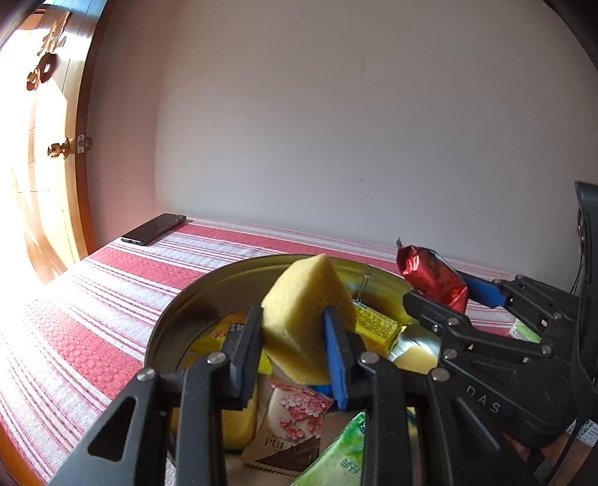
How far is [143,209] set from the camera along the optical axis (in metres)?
0.574

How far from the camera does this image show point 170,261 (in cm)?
33.4

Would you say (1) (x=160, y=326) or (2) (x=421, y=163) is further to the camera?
(2) (x=421, y=163)

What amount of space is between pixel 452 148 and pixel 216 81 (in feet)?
1.820

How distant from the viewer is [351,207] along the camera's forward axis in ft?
1.663

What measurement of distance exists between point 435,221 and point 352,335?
0.500 meters

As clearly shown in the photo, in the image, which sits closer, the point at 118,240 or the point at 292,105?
the point at 118,240

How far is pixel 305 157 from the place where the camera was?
480 millimetres

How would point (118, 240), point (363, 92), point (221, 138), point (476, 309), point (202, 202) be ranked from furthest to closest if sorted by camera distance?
point (202, 202)
point (221, 138)
point (363, 92)
point (118, 240)
point (476, 309)

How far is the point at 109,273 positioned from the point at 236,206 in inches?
12.96

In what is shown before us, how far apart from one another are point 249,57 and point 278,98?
0.130m

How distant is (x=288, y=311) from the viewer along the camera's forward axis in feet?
0.339

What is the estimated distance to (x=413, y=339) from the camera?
228mm

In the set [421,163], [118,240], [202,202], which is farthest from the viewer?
[202,202]

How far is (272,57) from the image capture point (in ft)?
1.309

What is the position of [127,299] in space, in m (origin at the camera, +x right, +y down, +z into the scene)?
(-0.215, 0.068, 0.234)

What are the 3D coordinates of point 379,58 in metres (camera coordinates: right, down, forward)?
(0.173, -0.395, 0.369)

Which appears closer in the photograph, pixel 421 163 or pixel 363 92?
pixel 363 92

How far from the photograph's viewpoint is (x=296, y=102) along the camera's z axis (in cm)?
43.6

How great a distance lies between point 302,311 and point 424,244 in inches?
19.84

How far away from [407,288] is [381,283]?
0.031 m

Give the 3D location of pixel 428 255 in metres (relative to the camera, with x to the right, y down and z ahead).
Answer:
(0.088, 0.007, 0.142)

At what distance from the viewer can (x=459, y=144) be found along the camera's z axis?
40.9 centimetres
